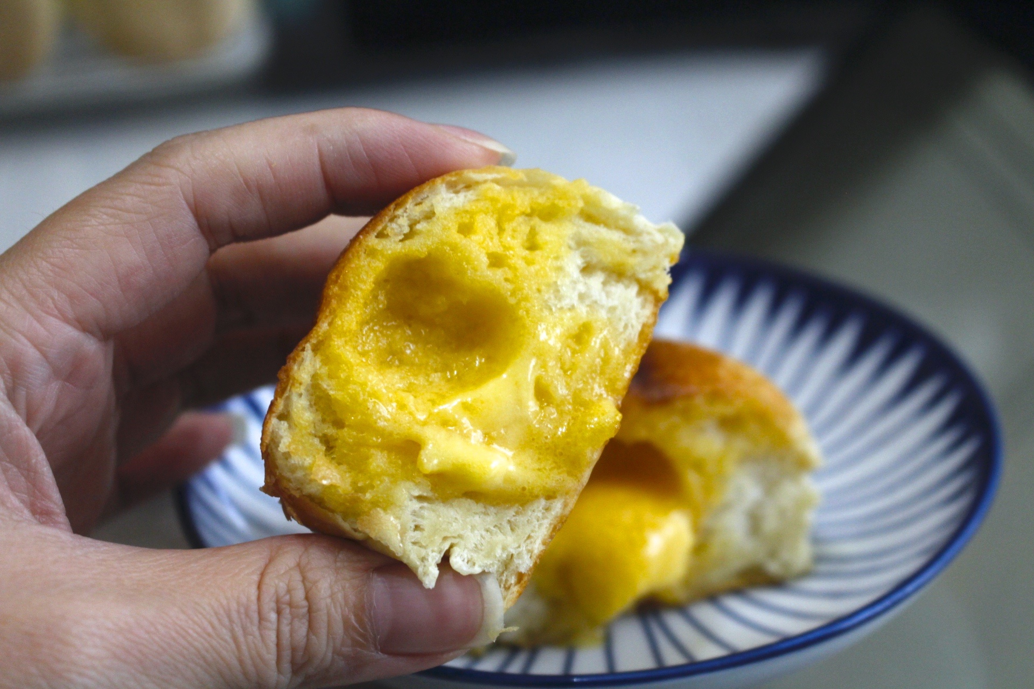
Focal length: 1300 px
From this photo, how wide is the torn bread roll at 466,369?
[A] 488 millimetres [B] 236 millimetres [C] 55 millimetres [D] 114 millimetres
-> C
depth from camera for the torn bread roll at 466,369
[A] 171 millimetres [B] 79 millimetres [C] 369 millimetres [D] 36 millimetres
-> A
